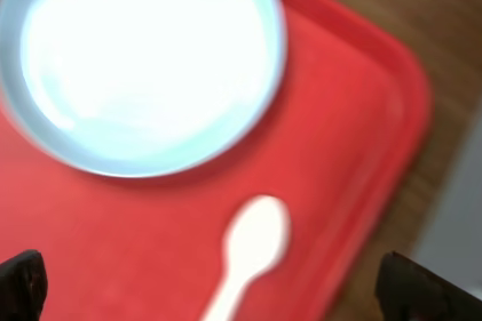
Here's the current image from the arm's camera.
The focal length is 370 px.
1. With the camera held level facing south, which way from centre lies the light blue plate @ (136,48), east or west?
east
2. Suppose the red serving tray @ (22,227) and a cup placed at the exact middle of the image trade positions. Which way does the cup travel, right or left?
left
